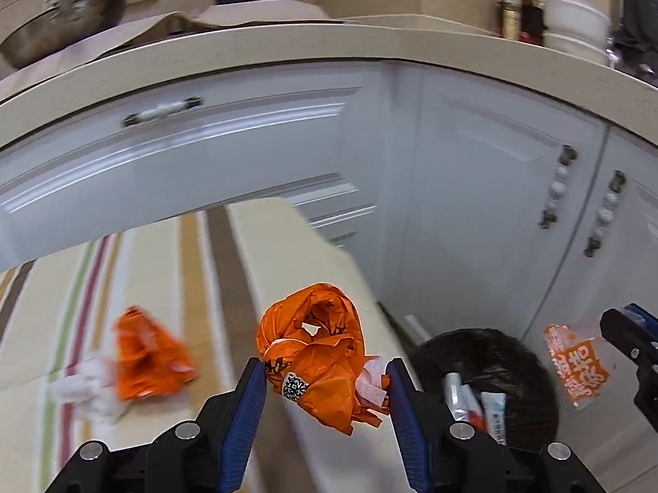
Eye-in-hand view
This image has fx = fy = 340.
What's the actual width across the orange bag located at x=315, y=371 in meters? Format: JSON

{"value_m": 0.035}

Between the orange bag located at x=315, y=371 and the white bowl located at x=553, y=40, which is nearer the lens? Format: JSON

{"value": "orange bag"}

